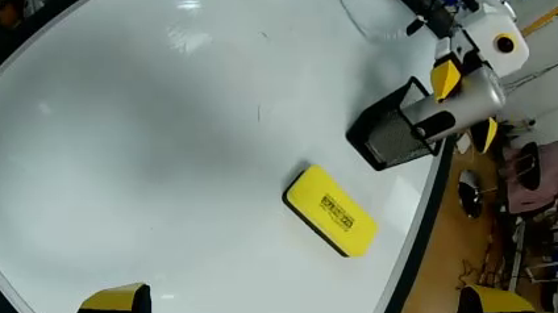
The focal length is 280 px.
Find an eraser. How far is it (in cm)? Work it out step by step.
Pixel: (329, 209)
Opposite edges: (315, 232), (348, 196)
Size in the image = √((348 − 315)² + (232 − 196)²) = 49 px
True size ≈ 5.5 cm
Depth = focal length × true size / size in the image = 280 × 5.5 / 49 = 31.4 cm
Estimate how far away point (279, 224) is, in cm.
28.9
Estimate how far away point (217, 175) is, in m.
0.272
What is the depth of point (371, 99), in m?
0.408
